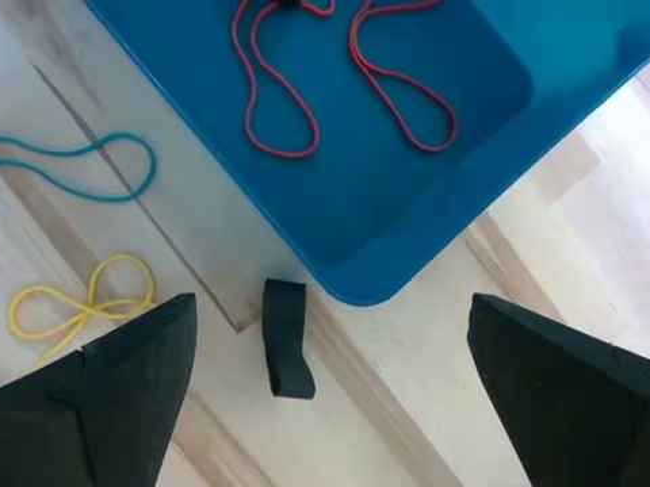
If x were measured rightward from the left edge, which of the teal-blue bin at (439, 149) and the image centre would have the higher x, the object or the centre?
the object

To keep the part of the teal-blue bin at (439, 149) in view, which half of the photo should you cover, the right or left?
left

